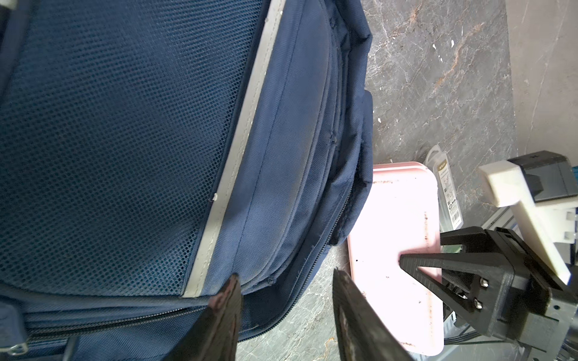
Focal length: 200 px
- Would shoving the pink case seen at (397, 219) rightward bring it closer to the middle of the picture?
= no
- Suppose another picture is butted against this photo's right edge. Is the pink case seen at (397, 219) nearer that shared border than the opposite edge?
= yes
